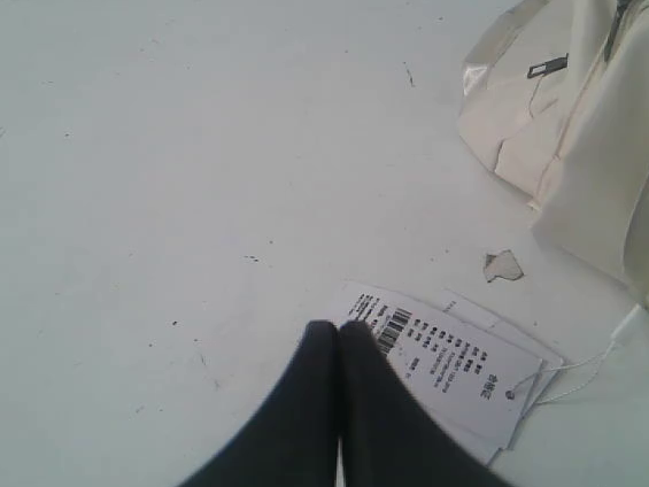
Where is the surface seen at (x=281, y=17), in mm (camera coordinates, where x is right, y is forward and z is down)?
(-41, 538, -218)

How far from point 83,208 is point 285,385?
1.000 feet

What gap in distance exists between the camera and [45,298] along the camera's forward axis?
306 millimetres

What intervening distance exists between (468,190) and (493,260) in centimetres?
5.8

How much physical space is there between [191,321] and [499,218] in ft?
0.576

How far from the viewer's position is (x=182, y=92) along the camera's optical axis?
1.472 ft

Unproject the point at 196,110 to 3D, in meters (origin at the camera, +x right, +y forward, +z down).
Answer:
(-0.097, 0.427, -0.101)

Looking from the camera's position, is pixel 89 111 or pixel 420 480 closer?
pixel 420 480

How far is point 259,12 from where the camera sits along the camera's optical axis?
55.1 centimetres

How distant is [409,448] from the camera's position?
0.073 metres

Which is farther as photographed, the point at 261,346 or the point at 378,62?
the point at 378,62

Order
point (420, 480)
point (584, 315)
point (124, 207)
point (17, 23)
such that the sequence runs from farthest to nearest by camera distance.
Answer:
point (17, 23) > point (124, 207) > point (584, 315) > point (420, 480)

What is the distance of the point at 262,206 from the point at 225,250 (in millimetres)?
40

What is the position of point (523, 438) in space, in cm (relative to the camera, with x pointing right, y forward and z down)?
(7.9, 23.2, 7.8)

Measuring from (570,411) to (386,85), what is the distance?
27.7cm

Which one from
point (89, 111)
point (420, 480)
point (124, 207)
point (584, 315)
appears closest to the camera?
point (420, 480)

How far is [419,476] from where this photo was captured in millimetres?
67

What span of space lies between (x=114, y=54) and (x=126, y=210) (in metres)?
0.224

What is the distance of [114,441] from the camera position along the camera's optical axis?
0.808 ft

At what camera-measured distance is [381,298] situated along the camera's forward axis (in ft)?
0.926

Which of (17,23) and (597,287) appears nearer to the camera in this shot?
(597,287)

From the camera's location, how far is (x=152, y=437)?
0.246m

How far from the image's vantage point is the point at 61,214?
0.354 m
